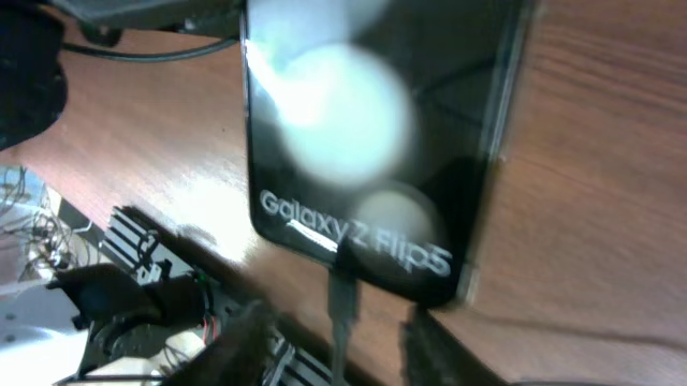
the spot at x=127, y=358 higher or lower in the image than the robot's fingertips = Lower
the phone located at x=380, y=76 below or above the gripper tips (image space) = Above
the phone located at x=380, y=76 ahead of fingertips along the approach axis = 0.01m
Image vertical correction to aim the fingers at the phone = Up
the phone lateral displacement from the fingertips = 0.01m to the right
